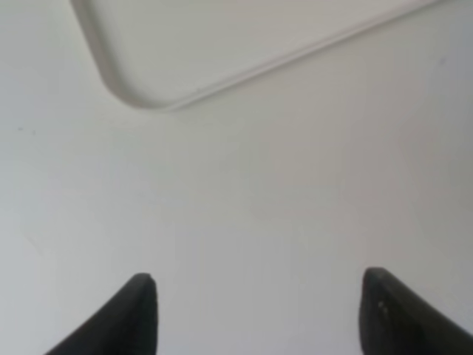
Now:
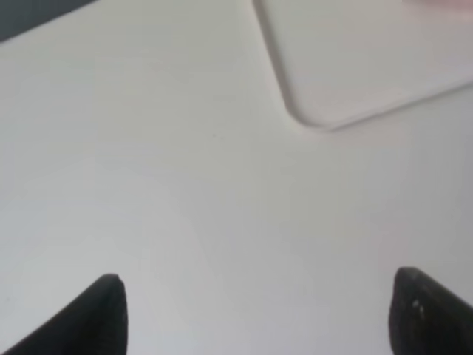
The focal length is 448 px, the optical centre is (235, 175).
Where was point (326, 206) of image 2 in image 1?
[177, 213]
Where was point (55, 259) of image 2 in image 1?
out of view
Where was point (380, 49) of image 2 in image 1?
out of view
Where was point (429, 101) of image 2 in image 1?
[301, 57]
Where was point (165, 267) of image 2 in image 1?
out of view
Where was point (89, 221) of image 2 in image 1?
out of view
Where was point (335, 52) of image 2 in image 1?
out of view
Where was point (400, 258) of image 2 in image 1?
[274, 271]
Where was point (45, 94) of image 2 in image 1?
out of view
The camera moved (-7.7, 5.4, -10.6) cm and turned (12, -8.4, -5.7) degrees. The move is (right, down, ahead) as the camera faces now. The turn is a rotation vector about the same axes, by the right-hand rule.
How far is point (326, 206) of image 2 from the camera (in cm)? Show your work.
In image 1: (177, 213)
Lens distortion: small
With the camera's turn undone = (177, 213) rotated by (-12, 8.4, 5.7) degrees = (234, 307)
Disparity in y = 307 - 206 = 101 px
Pixels from centre = 307 - 175 = 132 px
Depth = (focal length · move down - pixels from centre · move ahead) / disparity = (448 · 5.4 - 132 · (-10.6)) / 101 = (2419.2 - (-1399.2)) / 101 = 3818.4 / 101 = 37.8 cm
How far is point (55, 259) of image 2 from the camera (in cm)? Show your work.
In image 1: out of view, so can't triangulate
Estimated depth ≈ 41.4 cm
